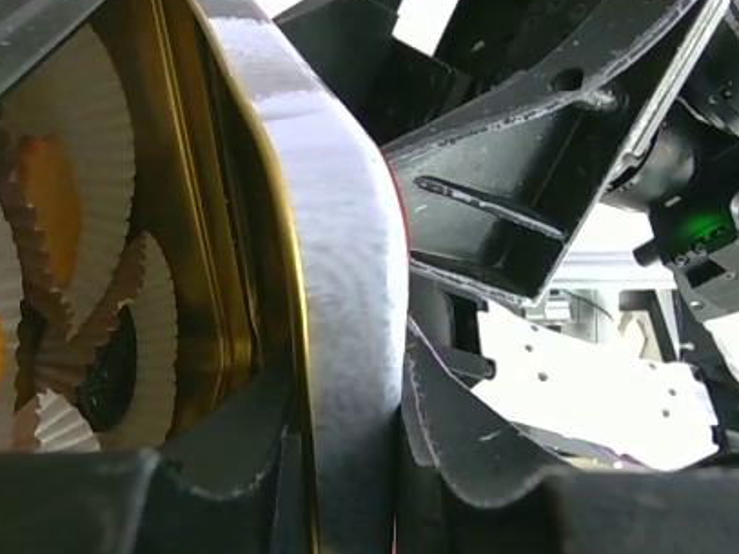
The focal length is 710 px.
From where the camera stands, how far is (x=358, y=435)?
0.09 m

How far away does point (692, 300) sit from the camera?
327 mm

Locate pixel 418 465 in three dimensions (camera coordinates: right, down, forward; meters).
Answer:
(0.005, 0.019, 0.074)

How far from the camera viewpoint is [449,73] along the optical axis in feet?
0.83

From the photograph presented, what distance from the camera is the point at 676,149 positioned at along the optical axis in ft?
0.96

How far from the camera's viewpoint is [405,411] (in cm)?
9.5

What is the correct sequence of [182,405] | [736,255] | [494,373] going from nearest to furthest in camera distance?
[182,405] < [736,255] < [494,373]

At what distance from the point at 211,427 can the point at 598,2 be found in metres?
0.18

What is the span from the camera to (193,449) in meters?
0.08

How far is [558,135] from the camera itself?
201 mm

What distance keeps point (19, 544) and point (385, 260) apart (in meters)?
0.06

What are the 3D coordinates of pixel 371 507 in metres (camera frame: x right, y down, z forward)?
(0.000, 0.031, 0.099)

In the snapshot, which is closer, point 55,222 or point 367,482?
point 367,482

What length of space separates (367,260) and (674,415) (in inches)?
17.47

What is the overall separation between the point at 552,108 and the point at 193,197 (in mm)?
126

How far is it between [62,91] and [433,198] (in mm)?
107

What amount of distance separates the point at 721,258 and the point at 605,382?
0.564ft

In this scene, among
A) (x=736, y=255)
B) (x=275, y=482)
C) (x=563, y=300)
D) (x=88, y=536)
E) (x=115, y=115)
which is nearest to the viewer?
(x=88, y=536)

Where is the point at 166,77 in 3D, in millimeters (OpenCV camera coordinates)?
(-63, -62, 216)

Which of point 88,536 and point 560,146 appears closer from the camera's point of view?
point 88,536

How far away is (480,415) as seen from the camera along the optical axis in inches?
3.65

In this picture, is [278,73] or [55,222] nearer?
[278,73]

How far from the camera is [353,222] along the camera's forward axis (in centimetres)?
8.8
